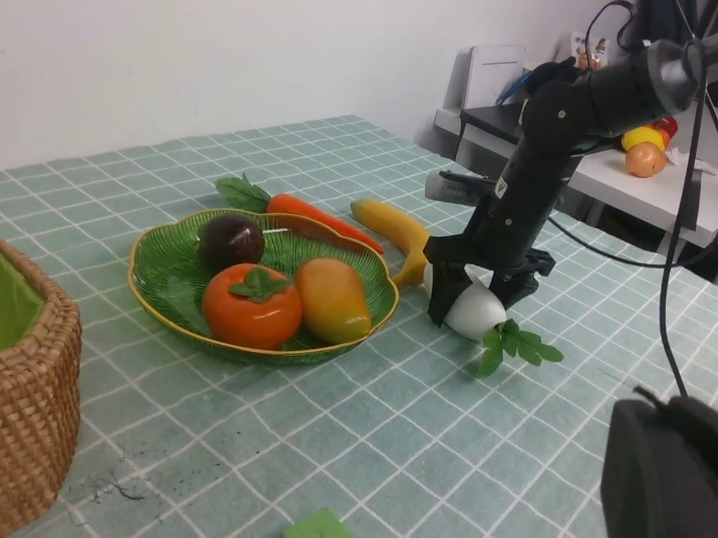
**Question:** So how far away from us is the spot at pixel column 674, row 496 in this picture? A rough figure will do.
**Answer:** About 8 cm

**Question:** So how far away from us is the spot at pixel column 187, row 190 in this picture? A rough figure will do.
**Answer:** About 90 cm

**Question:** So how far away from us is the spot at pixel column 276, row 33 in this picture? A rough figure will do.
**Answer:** About 103 cm

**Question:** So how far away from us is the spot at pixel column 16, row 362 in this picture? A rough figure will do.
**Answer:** About 37 cm

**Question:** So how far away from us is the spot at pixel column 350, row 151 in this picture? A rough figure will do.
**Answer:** About 116 cm

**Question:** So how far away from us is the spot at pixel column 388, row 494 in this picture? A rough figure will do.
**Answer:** About 51 cm

